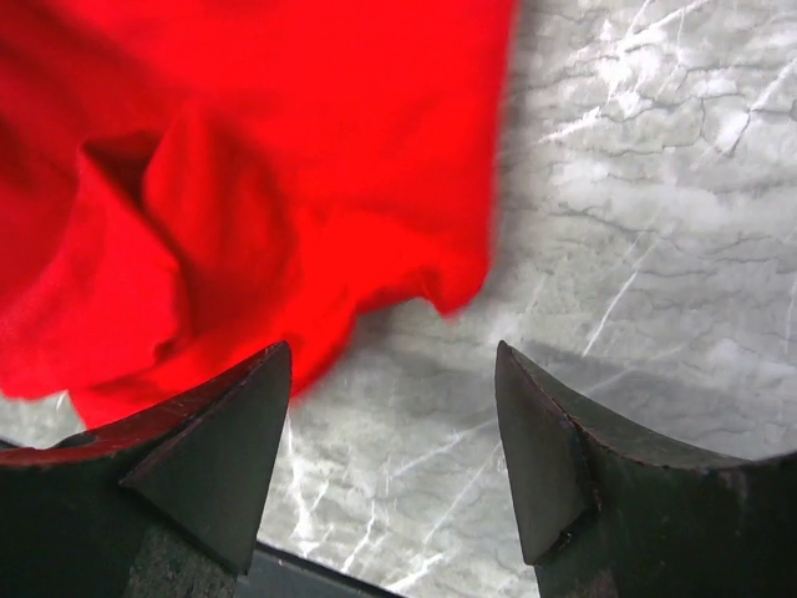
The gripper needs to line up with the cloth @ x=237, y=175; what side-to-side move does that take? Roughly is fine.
Close to 0.06 m to the left.
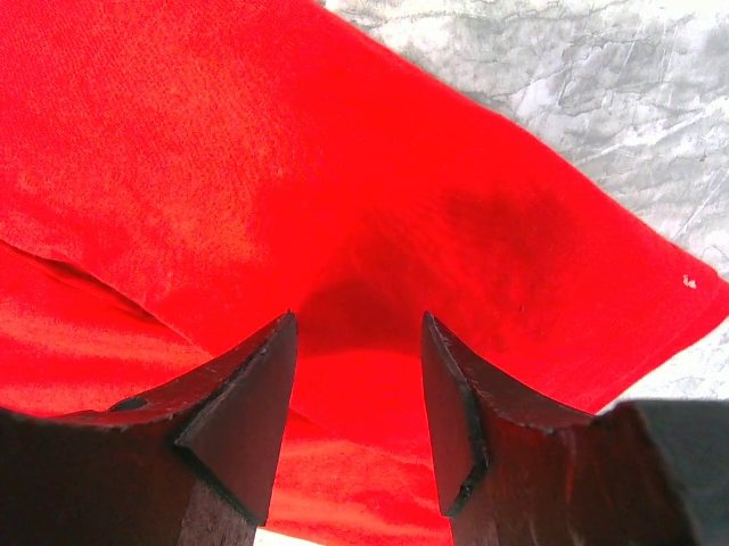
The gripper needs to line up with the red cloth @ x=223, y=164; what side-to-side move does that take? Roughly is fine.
Close to 0.04 m to the left.
